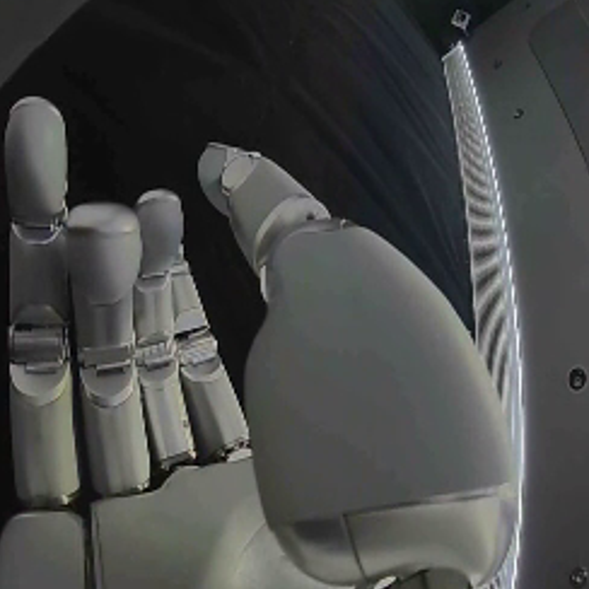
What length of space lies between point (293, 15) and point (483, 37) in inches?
87.56

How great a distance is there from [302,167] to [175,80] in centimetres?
43.3

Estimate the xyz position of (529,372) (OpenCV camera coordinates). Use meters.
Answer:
(1.147, 0.315, 1.354)

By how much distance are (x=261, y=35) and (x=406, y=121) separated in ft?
3.22

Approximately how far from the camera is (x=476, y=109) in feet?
7.12

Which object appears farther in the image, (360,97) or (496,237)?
(496,237)

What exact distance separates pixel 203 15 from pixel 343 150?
61.3 cm

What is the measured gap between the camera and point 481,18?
225.0 cm

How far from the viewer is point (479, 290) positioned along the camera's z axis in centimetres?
174.3

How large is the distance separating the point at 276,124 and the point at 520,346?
4.752 ft

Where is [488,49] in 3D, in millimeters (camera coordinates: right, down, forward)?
(1675, -1589, 2165)

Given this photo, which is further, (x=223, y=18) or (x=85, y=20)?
(x=223, y=18)

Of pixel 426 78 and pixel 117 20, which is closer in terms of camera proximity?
pixel 117 20

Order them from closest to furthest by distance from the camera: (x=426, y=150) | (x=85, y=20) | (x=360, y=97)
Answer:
(x=85, y=20) → (x=360, y=97) → (x=426, y=150)

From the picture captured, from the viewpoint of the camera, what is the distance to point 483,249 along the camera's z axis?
5.936 feet

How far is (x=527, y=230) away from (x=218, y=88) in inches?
67.88

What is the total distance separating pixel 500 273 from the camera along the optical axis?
65.69 inches

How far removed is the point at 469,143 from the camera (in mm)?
2151

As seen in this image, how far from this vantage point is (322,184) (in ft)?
3.34

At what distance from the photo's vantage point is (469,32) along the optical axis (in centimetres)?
238.5

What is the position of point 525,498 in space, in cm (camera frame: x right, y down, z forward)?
(101.1, 71.0, 113.2)

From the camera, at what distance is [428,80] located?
212.3cm

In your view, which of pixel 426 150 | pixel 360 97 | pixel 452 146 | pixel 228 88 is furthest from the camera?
pixel 452 146
